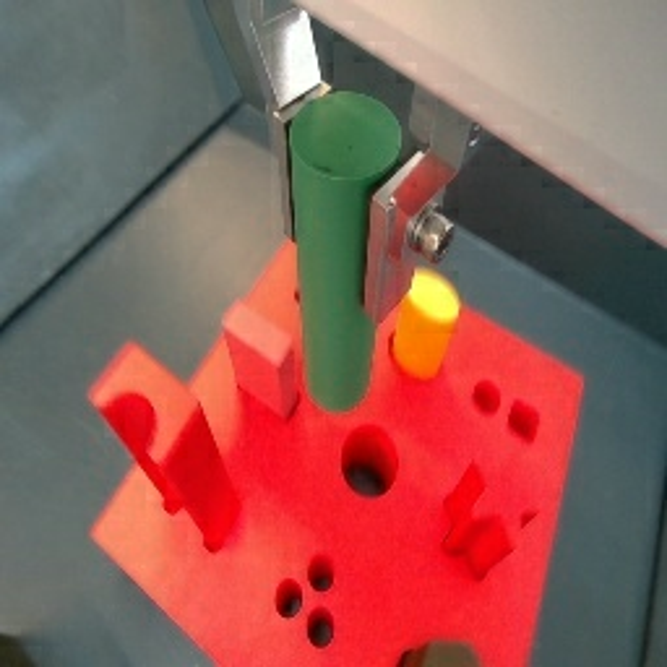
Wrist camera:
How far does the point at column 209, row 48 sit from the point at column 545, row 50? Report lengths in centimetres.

48.7 centimetres

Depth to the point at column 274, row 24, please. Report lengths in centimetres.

12.2 centimetres

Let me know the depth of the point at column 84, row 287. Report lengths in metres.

0.367 metres

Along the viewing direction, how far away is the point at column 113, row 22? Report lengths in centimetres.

40.6 centimetres

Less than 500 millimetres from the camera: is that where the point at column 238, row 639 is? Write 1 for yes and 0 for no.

1

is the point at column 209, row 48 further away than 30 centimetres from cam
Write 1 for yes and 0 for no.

1

